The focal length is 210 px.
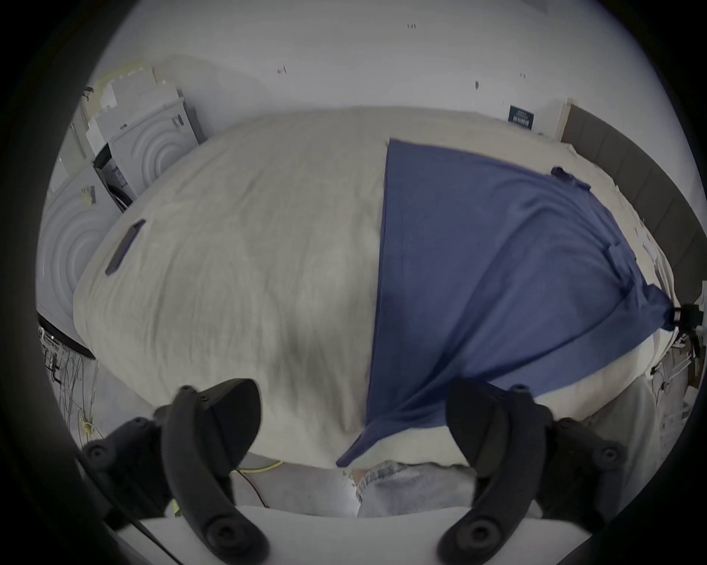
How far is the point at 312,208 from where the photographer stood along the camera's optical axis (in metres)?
0.264

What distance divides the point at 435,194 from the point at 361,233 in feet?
0.435

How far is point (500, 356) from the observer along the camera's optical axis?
14.3 centimetres

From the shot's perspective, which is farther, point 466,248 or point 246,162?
point 246,162

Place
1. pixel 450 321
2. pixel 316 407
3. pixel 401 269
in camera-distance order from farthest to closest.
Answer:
pixel 401 269 > pixel 450 321 > pixel 316 407

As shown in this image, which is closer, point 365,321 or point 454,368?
point 454,368

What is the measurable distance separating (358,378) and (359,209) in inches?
7.74

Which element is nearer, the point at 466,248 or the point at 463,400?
the point at 463,400

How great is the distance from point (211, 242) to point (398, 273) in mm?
253

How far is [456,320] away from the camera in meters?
0.165

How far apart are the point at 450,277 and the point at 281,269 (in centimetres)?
17.1

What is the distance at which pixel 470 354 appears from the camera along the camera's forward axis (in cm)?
14.8

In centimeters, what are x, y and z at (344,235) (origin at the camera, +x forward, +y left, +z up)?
(23.0, 1.1, 5.4)

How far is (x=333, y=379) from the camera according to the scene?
0.152m

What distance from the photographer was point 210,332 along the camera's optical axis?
0.177 metres

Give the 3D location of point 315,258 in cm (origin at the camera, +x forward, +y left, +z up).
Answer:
(21.6, 4.0, 2.6)

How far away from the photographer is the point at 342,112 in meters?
0.632

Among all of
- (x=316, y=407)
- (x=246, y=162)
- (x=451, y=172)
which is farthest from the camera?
(x=246, y=162)

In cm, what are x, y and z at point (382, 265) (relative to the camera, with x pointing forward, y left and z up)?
(20.4, -2.7, 1.7)

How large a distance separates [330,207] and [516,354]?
0.267 m

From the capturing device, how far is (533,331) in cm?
14.8

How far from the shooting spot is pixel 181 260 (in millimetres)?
236

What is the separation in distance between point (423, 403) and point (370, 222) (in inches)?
7.70
